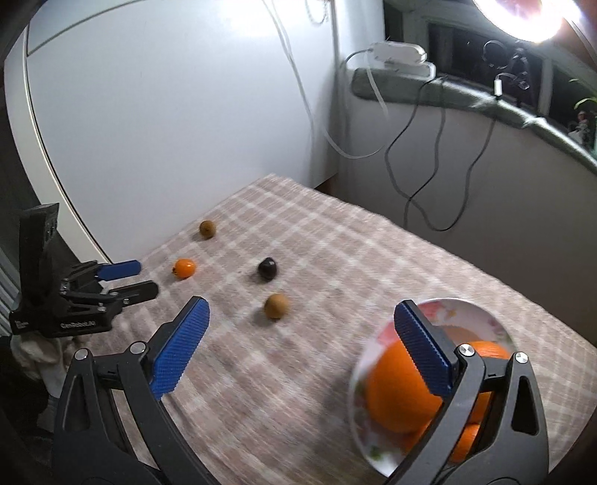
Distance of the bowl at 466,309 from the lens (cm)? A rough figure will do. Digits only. 17
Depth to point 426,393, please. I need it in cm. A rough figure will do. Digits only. 10
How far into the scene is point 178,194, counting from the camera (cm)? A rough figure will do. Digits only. 34
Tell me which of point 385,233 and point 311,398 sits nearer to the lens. point 311,398
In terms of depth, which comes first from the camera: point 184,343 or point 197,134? point 184,343
